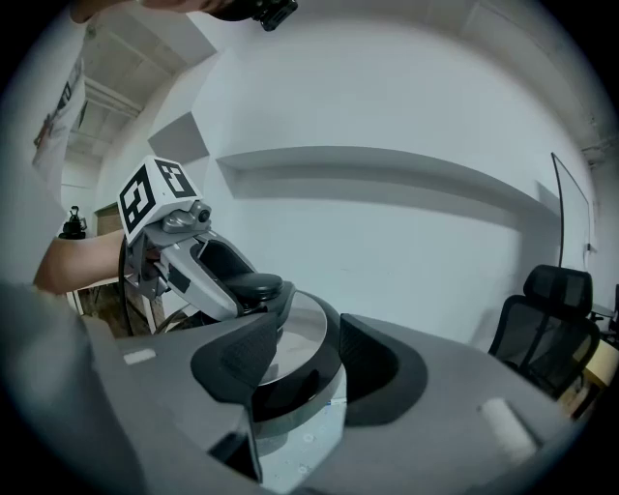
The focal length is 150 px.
Question: Tell me the distance from the viewpoint to point (257, 189).
Options: 44 centimeters | 66 centimeters
Answer: 66 centimeters

Question: What's the camera depth reading for the knob at pixel (257, 284)?
Options: 9 centimeters | 4 centimeters | 6 centimeters | 14 centimeters
Answer: 14 centimeters

Question: Find the depth of point (421, 312).
Options: 259 centimeters | 118 centimeters | 54 centimeters
Answer: 54 centimeters

Question: How far does the camera sit from point (403, 185)?
Options: 21 centimeters | 53 centimeters | 34 centimeters
Answer: 53 centimeters

Question: What's the range from the camera to point (372, 282)?
Options: 33 centimeters | 101 centimeters | 58 centimeters
Answer: 58 centimeters

Question: At what distance from the camera does point (392, 208) appear?
Options: 55 centimeters | 100 centimeters | 30 centimeters | 183 centimeters
Answer: 55 centimeters

Question: Distance, the knob at pixel (257, 284) to point (257, 189)?
Options: 119 centimeters | 64 centimeters | 223 centimeters | 34 centimeters
Answer: 64 centimeters

Question: Determine whether point (397, 138) is positioned at a distance of less than 76 centimeters from the camera.
Options: No | Yes
Answer: Yes

